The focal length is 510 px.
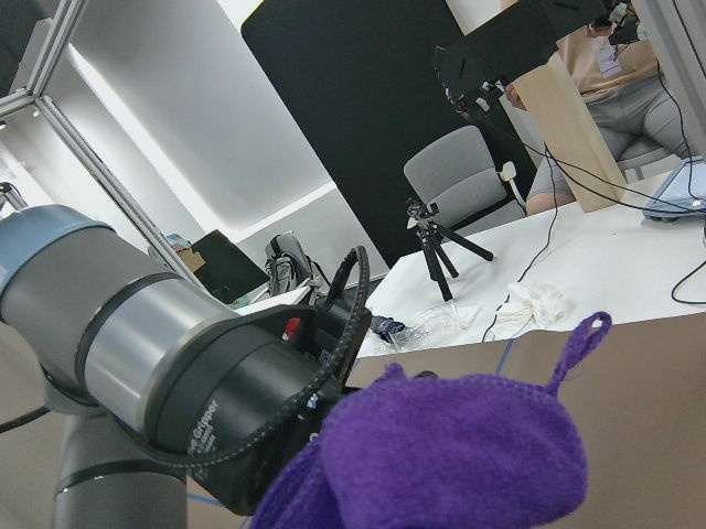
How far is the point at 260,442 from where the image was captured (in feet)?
0.669

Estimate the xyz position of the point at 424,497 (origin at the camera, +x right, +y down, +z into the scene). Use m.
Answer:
(0.020, 0.066, 0.144)

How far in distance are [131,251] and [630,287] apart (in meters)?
0.966

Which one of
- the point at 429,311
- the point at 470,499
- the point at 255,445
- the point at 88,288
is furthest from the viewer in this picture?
the point at 429,311

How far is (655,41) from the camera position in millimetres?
512

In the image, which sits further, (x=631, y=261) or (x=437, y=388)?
(x=631, y=261)

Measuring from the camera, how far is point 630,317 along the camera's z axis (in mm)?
918

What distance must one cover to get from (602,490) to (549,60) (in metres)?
0.975

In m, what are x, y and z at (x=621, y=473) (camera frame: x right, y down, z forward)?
(0.297, 0.234, 0.565)

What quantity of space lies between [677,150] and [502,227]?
20.26 inches

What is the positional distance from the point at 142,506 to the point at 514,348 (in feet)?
2.307

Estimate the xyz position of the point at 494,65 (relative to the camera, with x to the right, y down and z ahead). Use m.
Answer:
(0.335, -0.472, 1.217)

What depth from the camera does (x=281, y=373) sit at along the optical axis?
224 mm

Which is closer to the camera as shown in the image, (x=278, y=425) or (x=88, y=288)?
(x=278, y=425)

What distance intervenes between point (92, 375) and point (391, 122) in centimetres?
268.4

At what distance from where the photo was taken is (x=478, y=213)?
8.675ft

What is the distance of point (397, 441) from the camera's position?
150 mm

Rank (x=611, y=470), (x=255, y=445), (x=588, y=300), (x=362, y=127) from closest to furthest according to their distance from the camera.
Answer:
(x=255, y=445), (x=611, y=470), (x=588, y=300), (x=362, y=127)

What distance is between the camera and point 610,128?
1529 mm

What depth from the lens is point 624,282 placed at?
3.308ft

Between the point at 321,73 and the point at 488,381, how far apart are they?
287.3 cm

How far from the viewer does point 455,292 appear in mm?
1409

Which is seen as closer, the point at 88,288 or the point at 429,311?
the point at 88,288
